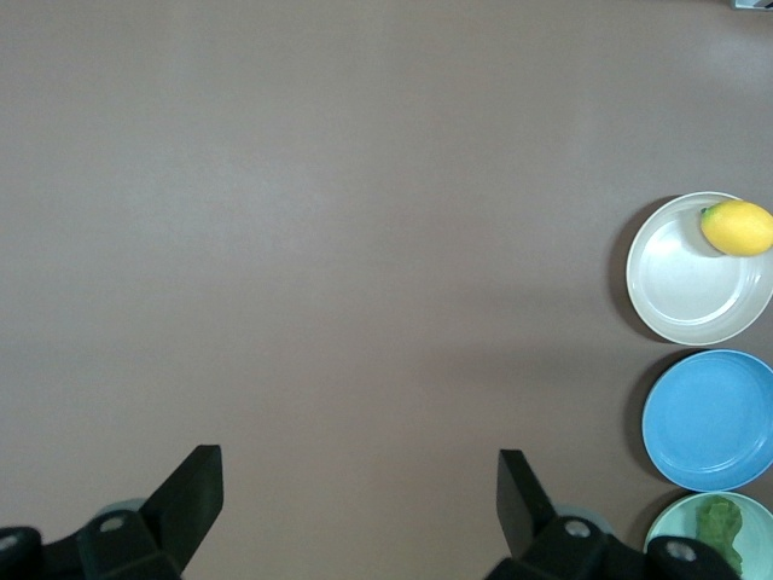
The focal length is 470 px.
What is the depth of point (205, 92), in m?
0.588
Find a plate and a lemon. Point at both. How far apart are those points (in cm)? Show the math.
Plate: pixel (696, 295), depth ≈ 61.3 cm
Lemon: pixel (737, 226), depth ≈ 55.5 cm
Offset across the image ≈ 8.3 cm
Depth offset = 61.3 - 55.5 = 5.8 cm
Straight-line distance = √(offset across the image² + depth offset²) = √(8.3² + 5.8²) = 10.1 cm
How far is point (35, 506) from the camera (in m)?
0.640
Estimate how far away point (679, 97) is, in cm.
59.4
